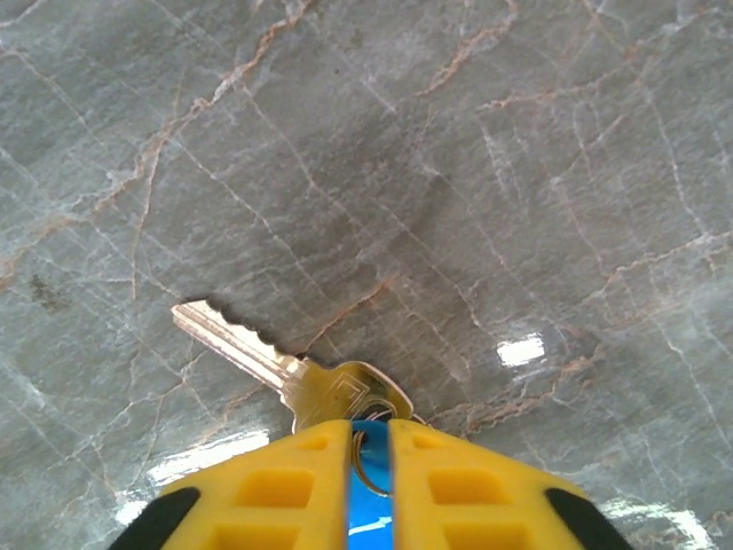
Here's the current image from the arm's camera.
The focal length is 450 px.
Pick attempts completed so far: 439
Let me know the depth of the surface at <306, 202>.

3.4 inches

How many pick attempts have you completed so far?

439 pick attempts

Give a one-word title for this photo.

Key

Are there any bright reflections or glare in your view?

Yes, there are bright white reflections on the glossy stone surface.

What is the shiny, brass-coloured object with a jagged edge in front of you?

It is a metal key.

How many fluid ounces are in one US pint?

There are 16 US fluid ounces in one US pint.

